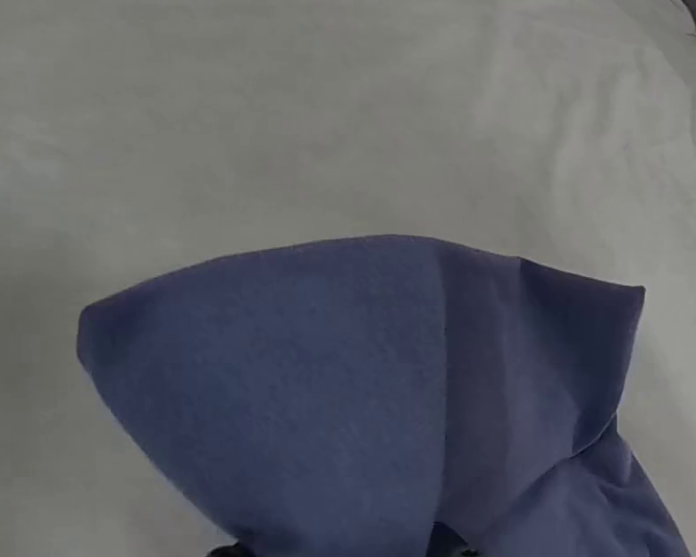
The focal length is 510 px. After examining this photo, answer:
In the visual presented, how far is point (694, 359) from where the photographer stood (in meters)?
0.314

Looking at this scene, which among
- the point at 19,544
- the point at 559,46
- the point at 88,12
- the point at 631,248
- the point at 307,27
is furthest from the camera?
the point at 559,46

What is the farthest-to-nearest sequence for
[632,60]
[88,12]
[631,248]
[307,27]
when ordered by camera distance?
1. [632,60]
2. [631,248]
3. [307,27]
4. [88,12]

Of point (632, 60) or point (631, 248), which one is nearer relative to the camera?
point (631, 248)

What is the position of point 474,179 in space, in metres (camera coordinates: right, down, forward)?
(0.076, -0.060, 0.295)

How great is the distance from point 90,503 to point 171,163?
0.484 feet

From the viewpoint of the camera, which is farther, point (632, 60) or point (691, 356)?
point (632, 60)

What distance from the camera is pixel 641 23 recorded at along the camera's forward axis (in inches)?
26.46

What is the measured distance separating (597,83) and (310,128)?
0.356 meters

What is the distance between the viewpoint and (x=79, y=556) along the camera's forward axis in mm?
134

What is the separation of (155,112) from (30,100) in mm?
64

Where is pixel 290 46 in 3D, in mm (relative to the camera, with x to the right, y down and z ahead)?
(-35, -144, 292)

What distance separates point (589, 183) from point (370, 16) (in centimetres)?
20.5

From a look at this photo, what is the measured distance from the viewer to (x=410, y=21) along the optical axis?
1.185 ft

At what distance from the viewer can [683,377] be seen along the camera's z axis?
0.300m

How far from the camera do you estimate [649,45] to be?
62.6 centimetres

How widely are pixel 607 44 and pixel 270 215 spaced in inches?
21.30

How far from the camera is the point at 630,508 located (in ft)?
0.632

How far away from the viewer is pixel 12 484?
13.6cm

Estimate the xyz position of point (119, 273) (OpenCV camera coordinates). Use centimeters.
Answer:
(-8.9, -0.3, 18.6)

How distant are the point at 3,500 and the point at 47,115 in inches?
6.65

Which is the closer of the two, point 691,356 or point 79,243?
point 79,243

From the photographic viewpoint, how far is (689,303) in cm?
34.4
